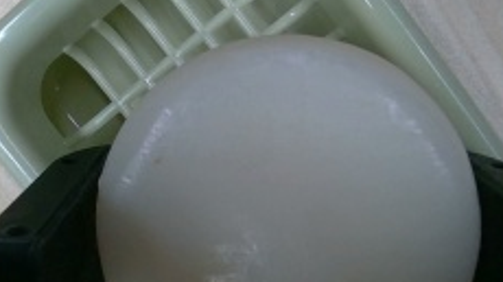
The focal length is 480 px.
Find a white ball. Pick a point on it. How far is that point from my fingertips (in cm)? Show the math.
Where the fingertips would meet: at (266, 167), depth ≈ 11.2 cm
White ball: at (289, 221), depth ≈ 7.4 cm
Forward = object depth - fingertip depth = 7.4 - 11.2 = -3.8 cm
Right of the fingertips ≈ 0.1 cm
Down from the fingertips ≈ 0.6 cm
Straight-line distance = √(forward² + right² + down²) = √((-3.8)² + 0.1² + 0.6²) = 3.8 cm
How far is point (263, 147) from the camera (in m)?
0.073
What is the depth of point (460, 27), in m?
0.122
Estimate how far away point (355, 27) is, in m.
0.098
